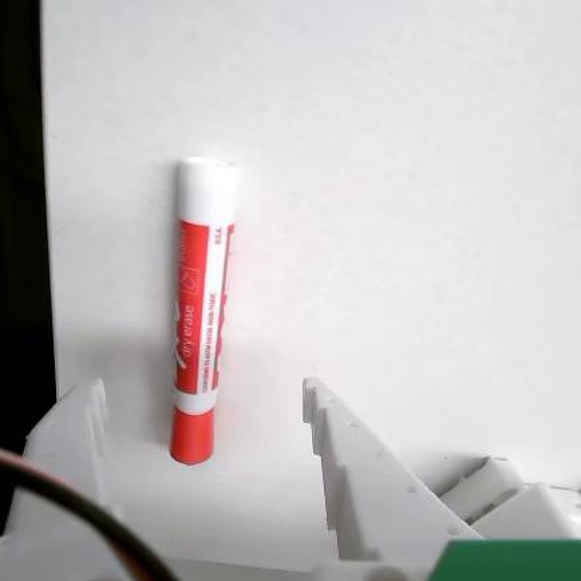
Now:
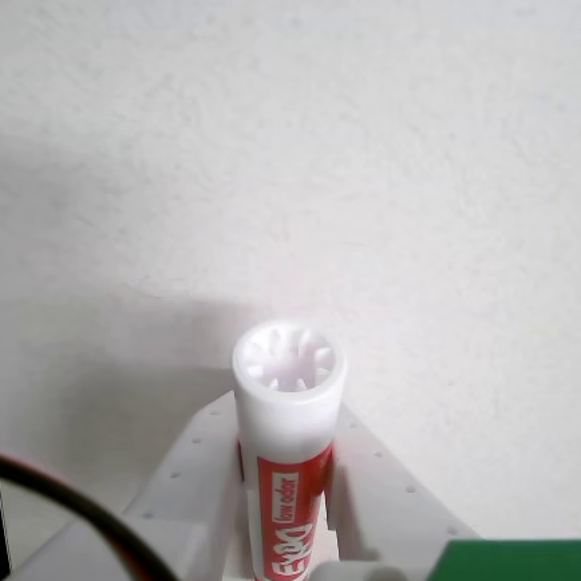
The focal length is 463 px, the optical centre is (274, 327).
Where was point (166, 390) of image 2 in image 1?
hidden
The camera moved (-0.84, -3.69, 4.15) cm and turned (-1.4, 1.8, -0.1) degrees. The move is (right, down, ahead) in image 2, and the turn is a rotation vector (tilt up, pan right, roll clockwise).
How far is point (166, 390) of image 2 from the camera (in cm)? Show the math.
Same point in image 1: hidden, so can't triangulate
Depth by eye ≈ 14.5 cm
